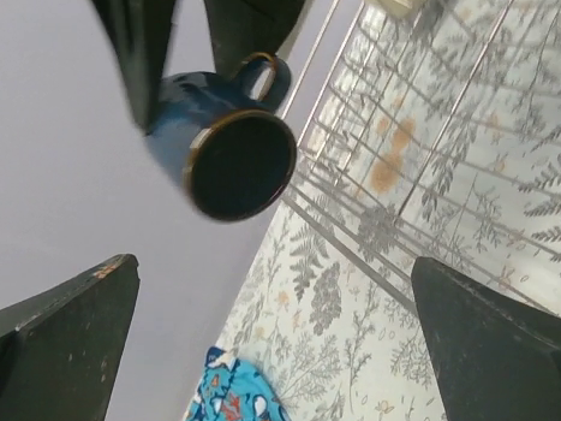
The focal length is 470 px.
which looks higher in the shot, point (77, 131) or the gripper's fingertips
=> Point (77, 131).
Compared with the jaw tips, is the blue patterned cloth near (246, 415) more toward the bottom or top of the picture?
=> Bottom.
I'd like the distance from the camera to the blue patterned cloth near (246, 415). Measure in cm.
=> 51.6 cm.
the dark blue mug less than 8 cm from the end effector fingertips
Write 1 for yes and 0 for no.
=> 0
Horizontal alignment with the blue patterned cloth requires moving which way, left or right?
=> Left.
